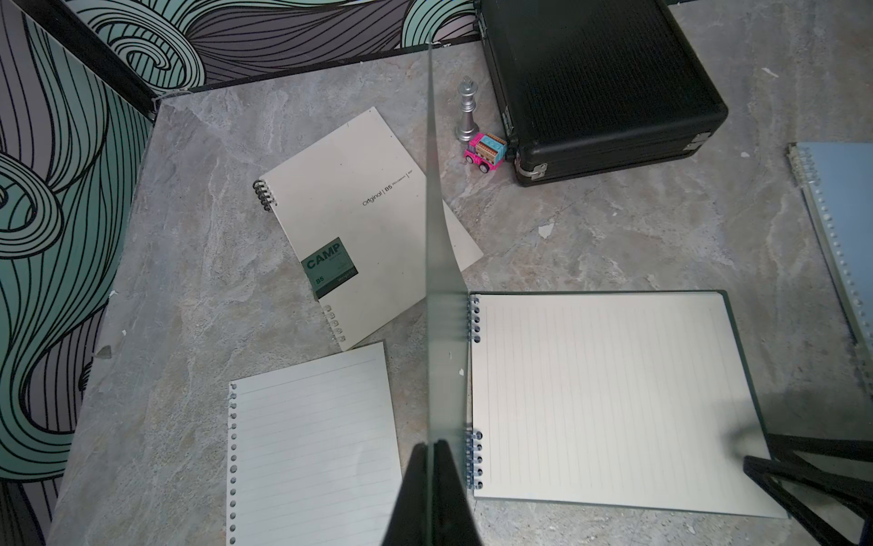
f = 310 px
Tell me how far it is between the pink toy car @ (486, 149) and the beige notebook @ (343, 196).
Roughly 188 millimeters
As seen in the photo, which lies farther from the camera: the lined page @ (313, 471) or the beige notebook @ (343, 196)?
The beige notebook
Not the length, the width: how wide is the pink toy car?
Roughly 47 millimeters
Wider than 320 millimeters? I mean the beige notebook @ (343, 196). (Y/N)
N
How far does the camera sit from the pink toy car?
Roughly 361 millimeters
